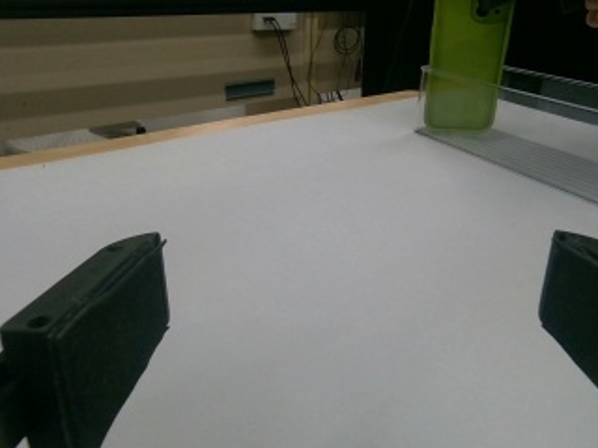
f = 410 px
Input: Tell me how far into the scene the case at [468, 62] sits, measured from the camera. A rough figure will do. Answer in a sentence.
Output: The case at [468, 62] has a depth from the camera of 432 millimetres.
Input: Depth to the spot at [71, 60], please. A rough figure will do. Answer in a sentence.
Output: In this image, the depth of the spot at [71, 60] is roughly 1223 millimetres.
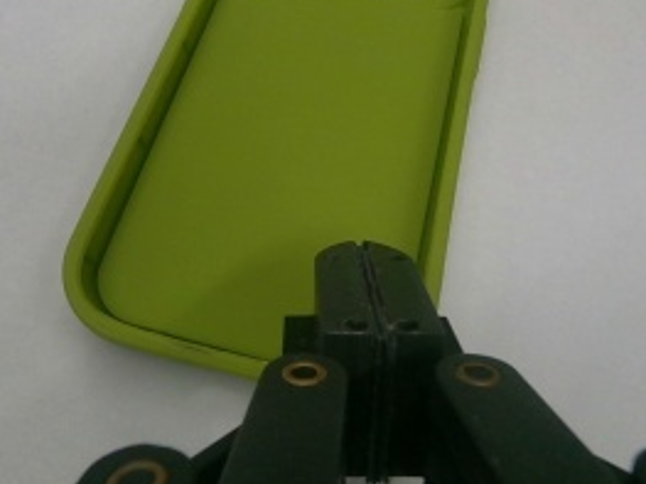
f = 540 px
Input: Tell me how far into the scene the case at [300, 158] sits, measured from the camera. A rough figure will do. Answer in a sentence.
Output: The case at [300, 158] has a depth from the camera of 122 millimetres.
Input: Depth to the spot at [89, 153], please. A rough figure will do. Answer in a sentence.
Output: In this image, the depth of the spot at [89, 153] is roughly 128 millimetres.
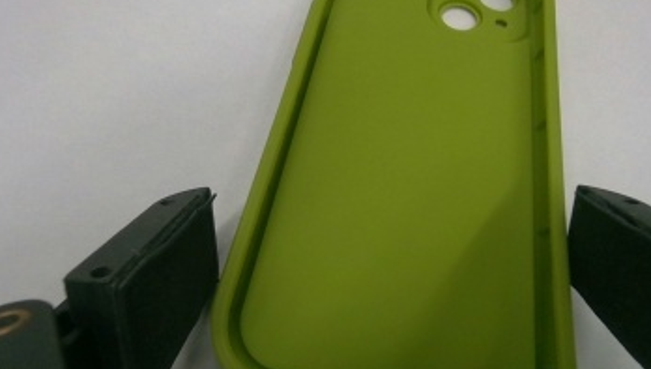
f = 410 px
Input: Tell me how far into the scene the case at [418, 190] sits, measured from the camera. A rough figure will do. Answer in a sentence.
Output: The case at [418, 190] has a depth from the camera of 97 millimetres.
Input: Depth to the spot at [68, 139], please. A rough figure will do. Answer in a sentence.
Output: In this image, the depth of the spot at [68, 139] is roughly 119 millimetres.
